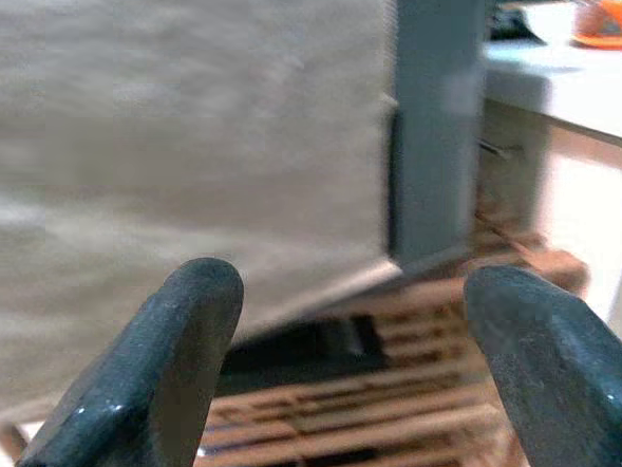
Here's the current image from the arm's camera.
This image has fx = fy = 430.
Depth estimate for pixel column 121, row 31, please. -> 22.1 cm.
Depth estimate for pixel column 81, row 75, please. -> 22.3 cm.
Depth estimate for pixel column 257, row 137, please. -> 27.2 cm.
